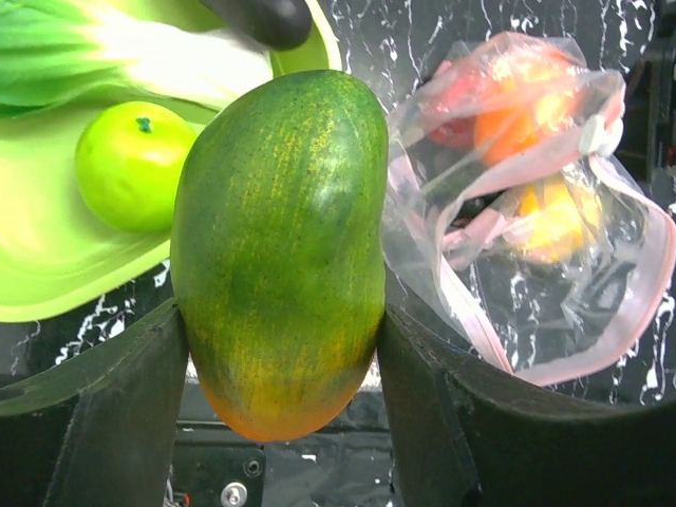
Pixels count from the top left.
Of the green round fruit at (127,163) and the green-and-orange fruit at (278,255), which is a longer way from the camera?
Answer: The green round fruit
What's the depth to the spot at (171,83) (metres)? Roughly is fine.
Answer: 0.28 metres
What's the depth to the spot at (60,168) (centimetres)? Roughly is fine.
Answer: 30 centimetres
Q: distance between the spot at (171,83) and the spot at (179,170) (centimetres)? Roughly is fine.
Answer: 7 centimetres
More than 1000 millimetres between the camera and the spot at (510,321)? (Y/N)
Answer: N
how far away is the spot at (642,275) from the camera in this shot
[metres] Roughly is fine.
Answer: 0.25 metres
